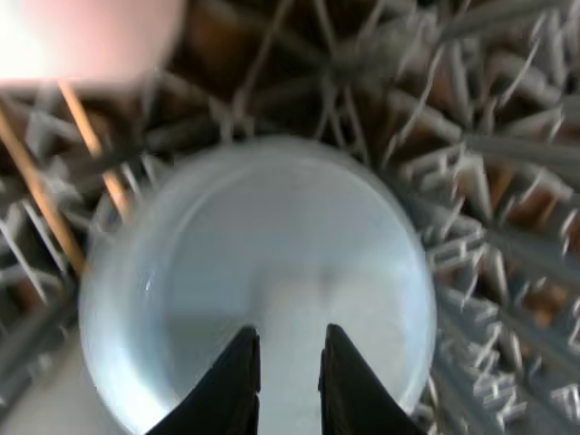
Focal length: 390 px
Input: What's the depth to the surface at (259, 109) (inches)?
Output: 7.2 inches
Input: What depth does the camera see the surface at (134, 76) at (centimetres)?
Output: 11.3 centimetres
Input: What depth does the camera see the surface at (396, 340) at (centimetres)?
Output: 11.0 centimetres
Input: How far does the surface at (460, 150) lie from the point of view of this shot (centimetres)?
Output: 19.6 centimetres
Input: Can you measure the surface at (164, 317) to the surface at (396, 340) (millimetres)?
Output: 64 millimetres
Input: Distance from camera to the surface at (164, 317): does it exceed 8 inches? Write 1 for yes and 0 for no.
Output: 0
